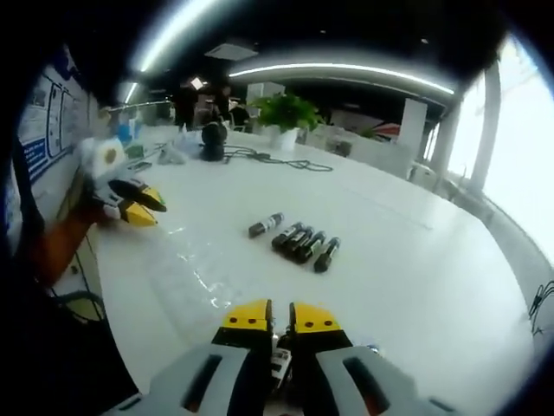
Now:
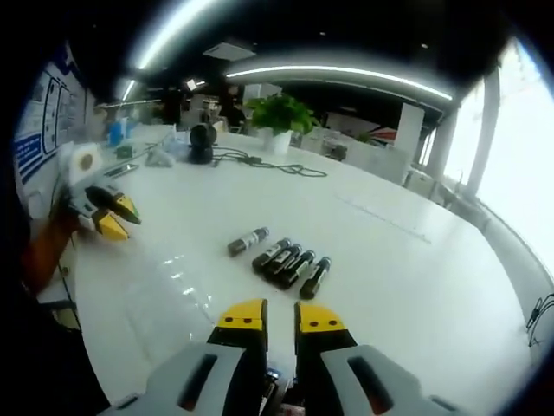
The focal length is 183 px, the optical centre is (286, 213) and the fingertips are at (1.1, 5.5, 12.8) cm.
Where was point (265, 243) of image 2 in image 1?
[281, 226]
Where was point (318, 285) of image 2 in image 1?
[330, 259]
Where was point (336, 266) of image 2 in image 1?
[345, 246]
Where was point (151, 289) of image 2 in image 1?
[177, 269]
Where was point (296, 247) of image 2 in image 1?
[309, 229]
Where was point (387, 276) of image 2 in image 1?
[392, 257]
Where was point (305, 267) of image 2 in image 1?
[318, 245]
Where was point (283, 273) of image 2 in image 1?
[299, 250]
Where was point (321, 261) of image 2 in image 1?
[331, 240]
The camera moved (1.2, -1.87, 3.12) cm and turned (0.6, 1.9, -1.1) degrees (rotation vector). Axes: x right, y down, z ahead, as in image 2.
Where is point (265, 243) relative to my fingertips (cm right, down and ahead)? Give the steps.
Match in image 1: (281, 226)
Lens distortion: small
With the camera's turn undone = (281, 226) rotated by (-0.6, -1.9, 1.1) degrees = (275, 228)
Disparity in y = 228 − 243 = -15 px
Pixels from centre = 228 − 213 = 15 px
Depth = (focal length × move down − pixels from centre × move ahead) ÷ disparity = (183 × (-1.87) − 15 × 3.12) ÷ (-15) = (-342.21 − 46.8) ÷ (-15) = -389.01 ÷ (-15) = 25.9 cm
Right of the camera ≈ -3.1 cm
Down from the camera ≈ 4.4 cm
From the fingertips = (right, down, depth) − fingertips = (-3.1, 4.4, 25.9) − (1.1, 5.5, 12.8) = (-4.2, -1.1, 13.1) cm
Would the fingertips close on that exact spot? no
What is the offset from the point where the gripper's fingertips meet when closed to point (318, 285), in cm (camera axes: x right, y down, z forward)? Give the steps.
Match in image 1: (330, 259)
Lens distortion: too large to triangulate
Depth ≈ 19.7 cm
Right of the camera ≈ 3.7 cm
Down from the camera ≈ 8.3 cm
From the fingertips = (right, down, depth) − fingertips = (3.7, 8.3, 19.7) − (1.1, 5.5, 12.8) = (2.6, 2.8, 6.9) cm
Would the fingertips close on that exact spot? no
